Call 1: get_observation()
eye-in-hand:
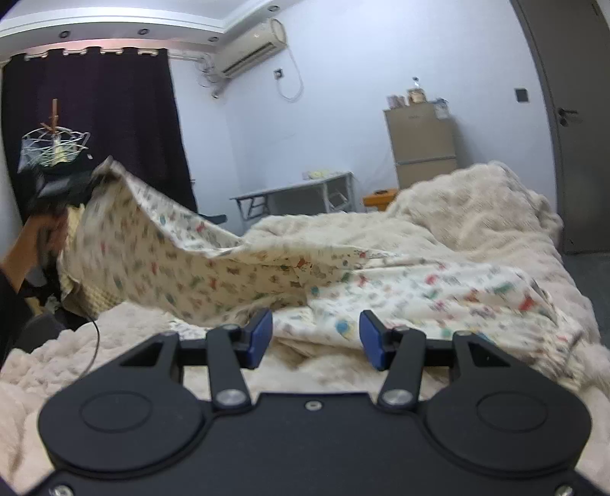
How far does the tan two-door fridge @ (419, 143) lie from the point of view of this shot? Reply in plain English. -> The range from the camera to the tan two-door fridge @ (419, 143) is 4.7ft.
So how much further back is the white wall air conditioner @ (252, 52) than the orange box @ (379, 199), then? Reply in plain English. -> The depth gap between the orange box @ (379, 199) and the farther white wall air conditioner @ (252, 52) is 1.1ft.
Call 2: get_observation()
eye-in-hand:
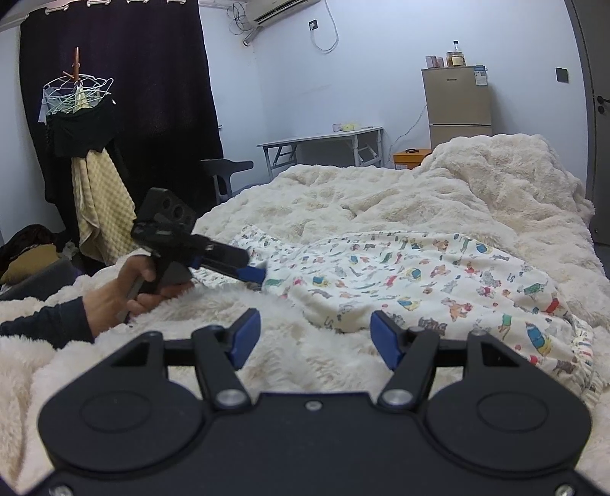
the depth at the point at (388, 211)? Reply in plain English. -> Relative to the camera, the point at (388, 211) sits at a depth of 2.0ft.
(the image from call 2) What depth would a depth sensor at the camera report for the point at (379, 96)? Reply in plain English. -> The point at (379, 96) has a depth from the camera of 6.3ft.
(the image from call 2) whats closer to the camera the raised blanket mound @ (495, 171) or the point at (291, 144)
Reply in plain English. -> Between the raised blanket mound @ (495, 171) and the point at (291, 144), the one more in the foreground is the raised blanket mound @ (495, 171).
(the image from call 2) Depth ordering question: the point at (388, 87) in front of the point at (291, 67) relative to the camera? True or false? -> true
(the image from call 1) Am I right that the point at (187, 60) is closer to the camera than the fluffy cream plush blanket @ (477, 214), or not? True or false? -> false
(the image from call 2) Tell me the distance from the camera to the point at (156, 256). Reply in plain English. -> The camera sees the point at (156, 256) at a depth of 1.0ft.
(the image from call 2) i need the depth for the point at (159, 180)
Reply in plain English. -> From where the picture was taken, the point at (159, 180) is about 6.2ft away.
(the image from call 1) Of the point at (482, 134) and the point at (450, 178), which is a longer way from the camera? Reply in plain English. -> Of the point at (482, 134) and the point at (450, 178), the one sitting further away is the point at (482, 134).
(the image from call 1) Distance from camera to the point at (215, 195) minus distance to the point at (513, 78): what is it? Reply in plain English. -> Taking the point at (513, 78) as the reference, the point at (215, 195) is farther away by 4.3ft.
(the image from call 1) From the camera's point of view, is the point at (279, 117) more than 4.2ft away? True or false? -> true
